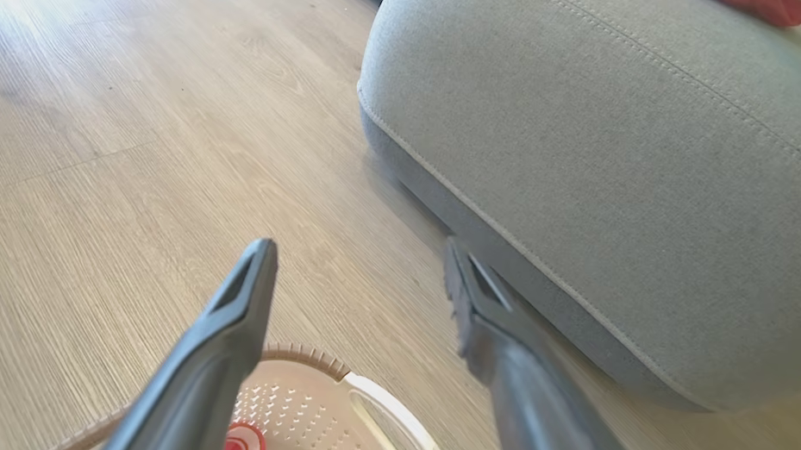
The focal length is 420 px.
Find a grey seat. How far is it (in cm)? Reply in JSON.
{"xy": [663, 148], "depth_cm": 33.7}
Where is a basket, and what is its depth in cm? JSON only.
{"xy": [310, 403], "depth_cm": 30.7}
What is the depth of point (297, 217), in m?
0.56
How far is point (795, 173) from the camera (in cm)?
29.3
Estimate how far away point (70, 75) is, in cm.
60.3
